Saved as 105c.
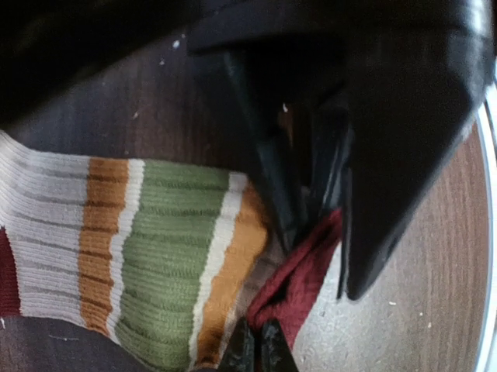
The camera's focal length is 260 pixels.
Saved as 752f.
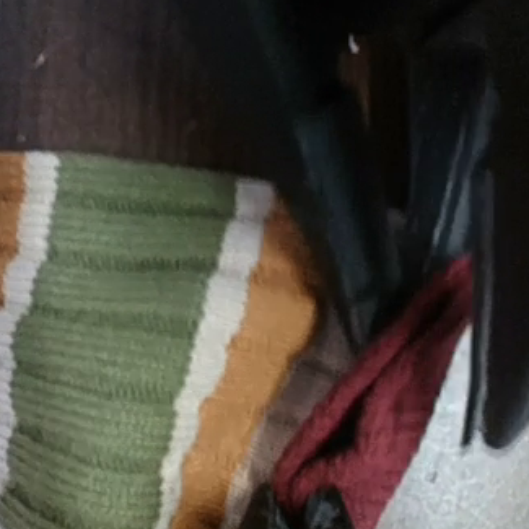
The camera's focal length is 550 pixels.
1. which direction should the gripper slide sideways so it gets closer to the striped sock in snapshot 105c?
Left
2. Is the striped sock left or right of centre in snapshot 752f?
Left
